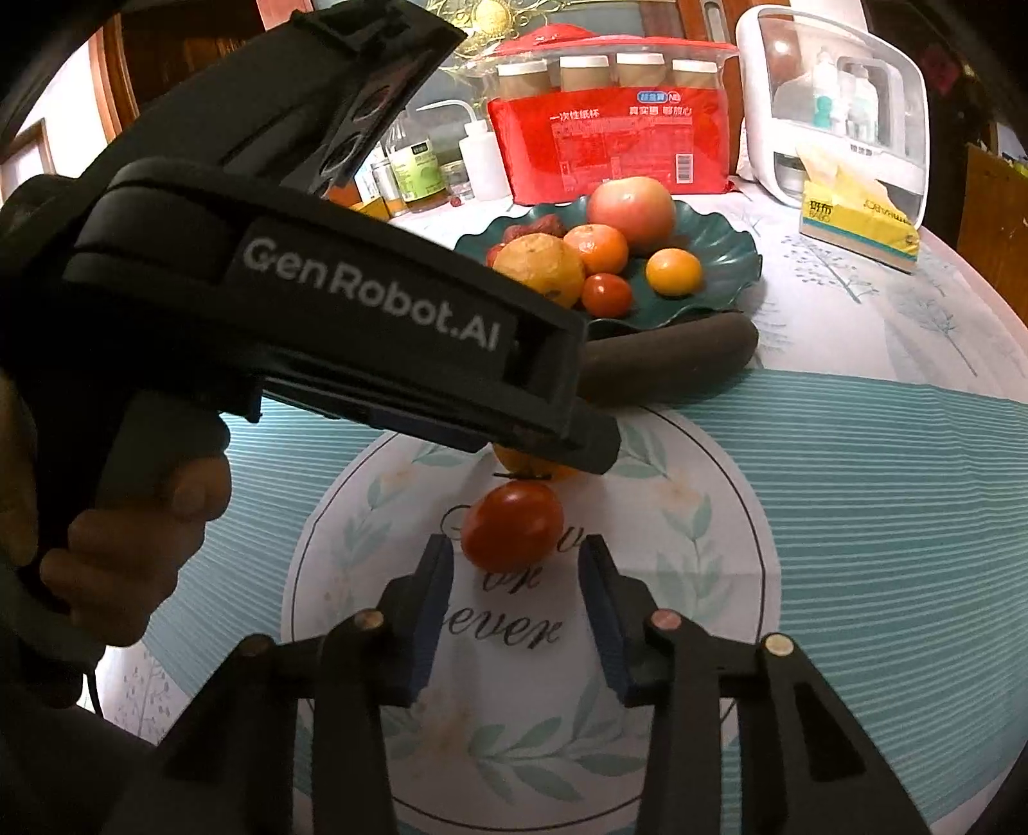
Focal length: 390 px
The red package lies at roughly 33.4 centimeters from the camera.
A grasp on the tomato requires a jaw opening of about 3.5 centimeters.
In the real scene, the red package near [617, 139] and the tomato near [513, 527] are separated by 44.1 centimeters, point to point.
